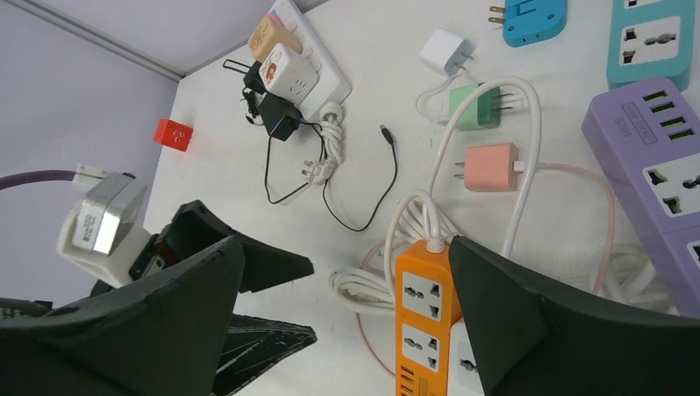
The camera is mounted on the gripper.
Question: To put the blue outlet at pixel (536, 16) dead centre, is aiming the camera a bit more to the right the correct fix?
Answer: yes

Question: Suppose a calibration error shifted a marker from the blue outlet to the white power strip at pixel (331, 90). In which direction is the shift, right or left?
Answer: left

Question: Calling sorted(objects, key=lambda o: o.y) on pixel coordinates with y pointing down, which is first, the blue outlet or the white power strip?
Answer: the blue outlet

